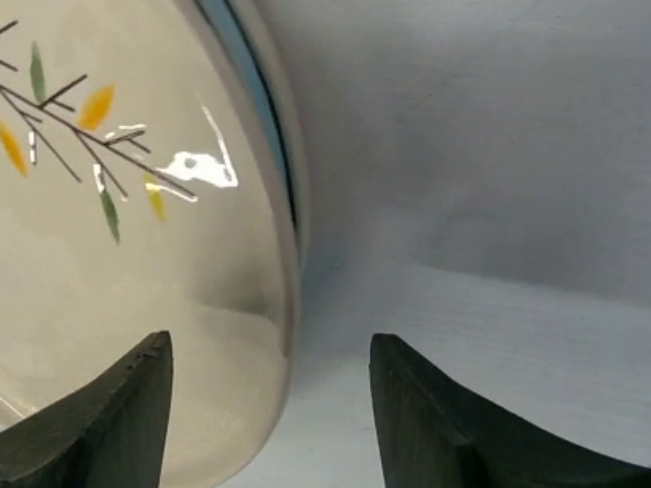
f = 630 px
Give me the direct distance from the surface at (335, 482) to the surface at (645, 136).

About 15.9 cm.

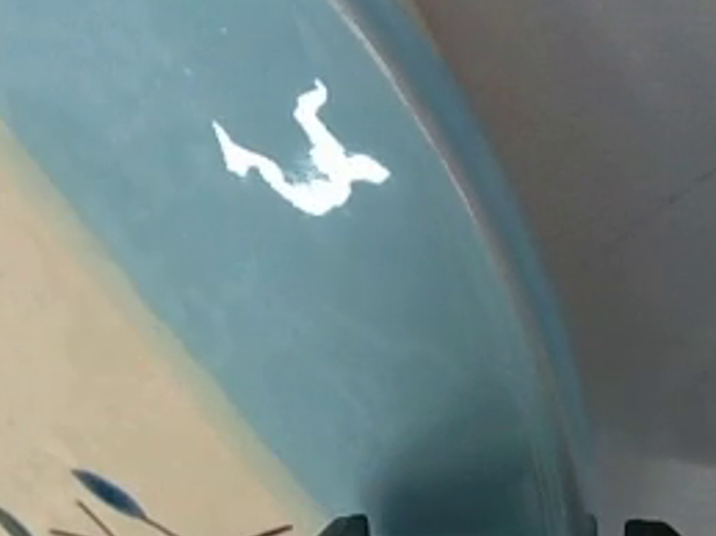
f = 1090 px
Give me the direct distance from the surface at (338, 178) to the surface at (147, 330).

About 5.2 cm.

